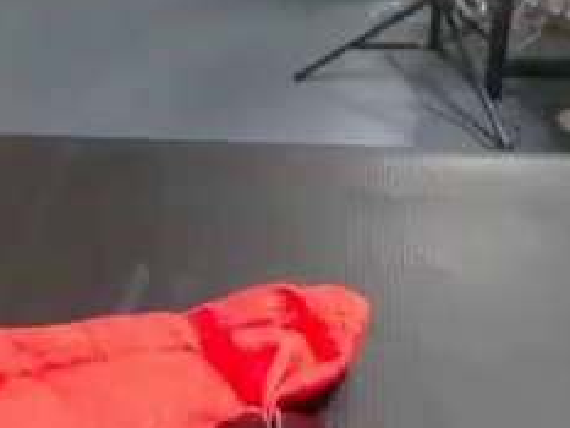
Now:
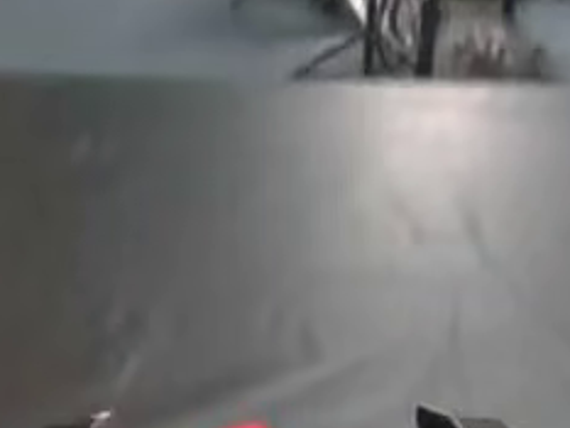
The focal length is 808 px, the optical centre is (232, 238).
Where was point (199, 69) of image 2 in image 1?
[243, 37]
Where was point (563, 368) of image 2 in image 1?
out of view
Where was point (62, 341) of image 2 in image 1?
out of view
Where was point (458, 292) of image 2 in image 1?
out of view
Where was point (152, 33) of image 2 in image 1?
out of view
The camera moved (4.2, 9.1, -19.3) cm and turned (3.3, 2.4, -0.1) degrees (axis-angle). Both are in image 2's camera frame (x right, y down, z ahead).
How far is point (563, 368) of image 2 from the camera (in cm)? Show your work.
Match in image 1: out of view, so can't triangulate
Estimated depth ≈ 30.0 cm
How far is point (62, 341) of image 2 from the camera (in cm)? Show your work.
Match in image 1: out of view, so can't triangulate
Estimated depth ≈ 32.0 cm
